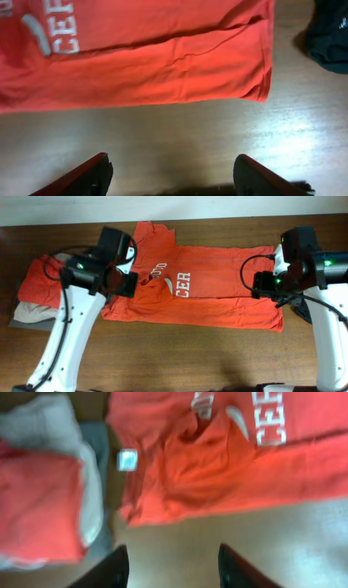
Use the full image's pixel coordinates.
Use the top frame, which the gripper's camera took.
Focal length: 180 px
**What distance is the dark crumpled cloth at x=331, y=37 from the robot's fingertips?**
Roughly 13.6 inches

